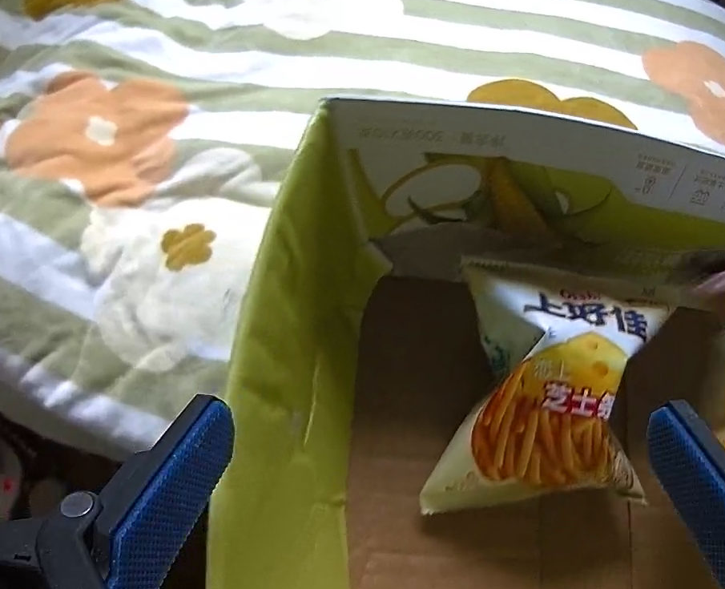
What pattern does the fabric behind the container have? It has stripes with large flowers over them.
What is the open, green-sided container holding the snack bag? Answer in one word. Box
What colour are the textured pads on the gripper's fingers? The textured pads are blue.
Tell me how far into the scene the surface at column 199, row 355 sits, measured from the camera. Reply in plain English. Maybe 48.1 centimetres.
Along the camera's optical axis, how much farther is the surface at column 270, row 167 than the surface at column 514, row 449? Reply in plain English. Around 37.3 centimetres, I think.
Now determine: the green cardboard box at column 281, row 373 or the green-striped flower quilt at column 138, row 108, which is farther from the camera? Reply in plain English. The green-striped flower quilt is the more distant one.
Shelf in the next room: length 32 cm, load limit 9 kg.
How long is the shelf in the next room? The shelf in the next room is 32 cm long.
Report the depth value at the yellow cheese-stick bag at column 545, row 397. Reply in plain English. About 19.7 centimetres.
